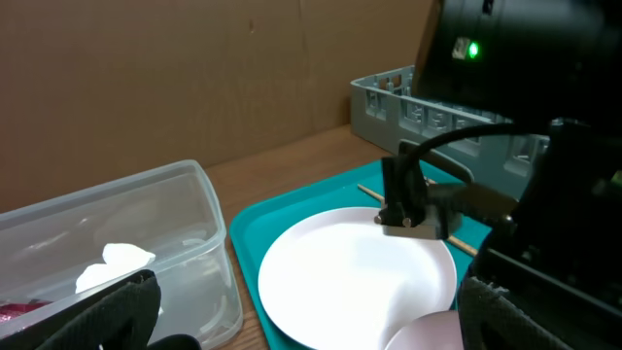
Prompt: gripper has to go left to reach the plate seen at (353, 281)? Yes or no?
Response: no

Prompt: Is the plate seen at (353, 281) beyond where the jaws end up after a 7 cm advance along their pointing direction? Yes or no?
Response: yes

